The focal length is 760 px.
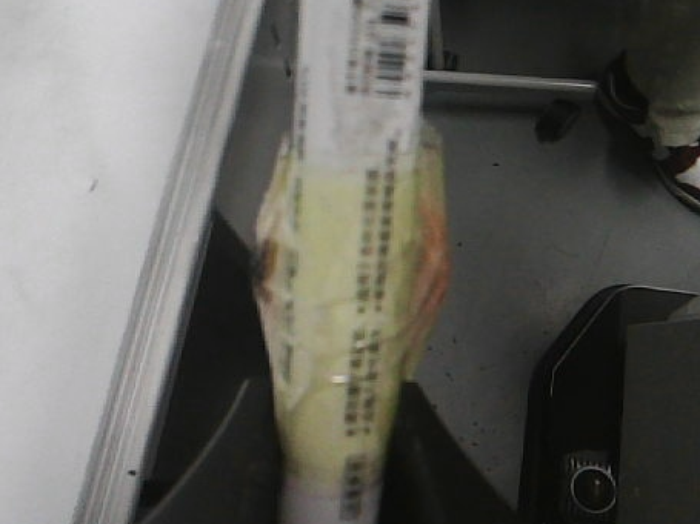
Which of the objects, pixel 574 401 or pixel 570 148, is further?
pixel 570 148

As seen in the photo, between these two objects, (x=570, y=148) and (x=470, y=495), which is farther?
(x=570, y=148)

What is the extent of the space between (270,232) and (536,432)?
3.063 ft

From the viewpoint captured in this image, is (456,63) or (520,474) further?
(456,63)

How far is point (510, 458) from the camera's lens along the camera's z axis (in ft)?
3.38

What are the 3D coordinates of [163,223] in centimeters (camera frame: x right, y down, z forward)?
(-7.1, -1.5, 28.6)

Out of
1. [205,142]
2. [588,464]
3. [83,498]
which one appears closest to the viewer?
[83,498]

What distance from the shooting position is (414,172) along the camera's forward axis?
0.09 m

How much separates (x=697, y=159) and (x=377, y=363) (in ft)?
3.59

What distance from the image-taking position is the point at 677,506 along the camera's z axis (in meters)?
0.70

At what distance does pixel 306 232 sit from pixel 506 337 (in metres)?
1.02

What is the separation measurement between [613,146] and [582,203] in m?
0.10

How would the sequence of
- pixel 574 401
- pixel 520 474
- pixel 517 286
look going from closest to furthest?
pixel 574 401 → pixel 520 474 → pixel 517 286

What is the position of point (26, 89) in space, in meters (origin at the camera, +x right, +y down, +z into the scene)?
(-0.111, -0.059, 0.257)

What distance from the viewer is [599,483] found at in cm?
83.1

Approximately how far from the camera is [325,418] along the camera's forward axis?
9.9cm

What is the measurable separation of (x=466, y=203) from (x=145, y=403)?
923 mm

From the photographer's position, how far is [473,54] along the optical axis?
3.943ft

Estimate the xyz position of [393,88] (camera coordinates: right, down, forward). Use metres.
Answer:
(0.005, -0.020, 0.088)

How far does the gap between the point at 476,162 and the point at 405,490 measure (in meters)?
1.11

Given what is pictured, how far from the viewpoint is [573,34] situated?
1194mm

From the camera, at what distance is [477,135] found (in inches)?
46.55

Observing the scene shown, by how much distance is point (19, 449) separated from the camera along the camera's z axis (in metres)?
0.25
